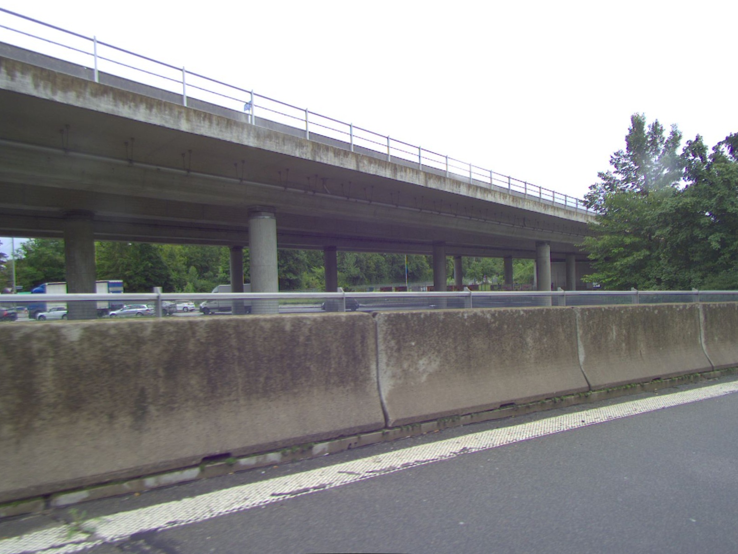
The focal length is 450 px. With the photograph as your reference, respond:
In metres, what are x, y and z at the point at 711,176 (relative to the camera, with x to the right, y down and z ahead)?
(11.91, -3.37, 16.09)

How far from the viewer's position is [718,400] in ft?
18.7

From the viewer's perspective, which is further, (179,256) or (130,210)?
(179,256)

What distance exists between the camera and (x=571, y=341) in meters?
5.70

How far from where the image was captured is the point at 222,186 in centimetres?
1761

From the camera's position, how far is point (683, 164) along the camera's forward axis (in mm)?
18031

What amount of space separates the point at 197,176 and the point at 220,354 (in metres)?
13.3

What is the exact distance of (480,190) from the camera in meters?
25.6

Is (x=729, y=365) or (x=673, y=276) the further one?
(x=673, y=276)

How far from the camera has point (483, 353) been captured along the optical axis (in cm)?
496

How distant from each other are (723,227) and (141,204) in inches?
958

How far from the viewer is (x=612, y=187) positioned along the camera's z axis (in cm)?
2188

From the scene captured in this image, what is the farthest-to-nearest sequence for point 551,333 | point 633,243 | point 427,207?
1. point 427,207
2. point 633,243
3. point 551,333

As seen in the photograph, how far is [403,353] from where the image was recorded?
4.38 meters

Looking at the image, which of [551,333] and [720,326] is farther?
[720,326]

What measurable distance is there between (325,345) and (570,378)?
3.30m

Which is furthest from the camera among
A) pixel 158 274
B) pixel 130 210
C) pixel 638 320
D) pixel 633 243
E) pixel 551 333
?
pixel 158 274

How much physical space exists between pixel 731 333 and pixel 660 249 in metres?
13.8

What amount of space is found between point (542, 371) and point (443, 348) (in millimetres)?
1549

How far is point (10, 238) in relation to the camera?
3144cm

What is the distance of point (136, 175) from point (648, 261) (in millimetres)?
19195

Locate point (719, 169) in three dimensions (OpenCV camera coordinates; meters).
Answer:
(11.06, -3.27, 14.59)

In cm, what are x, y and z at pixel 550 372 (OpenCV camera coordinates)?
(214, 108, 540)
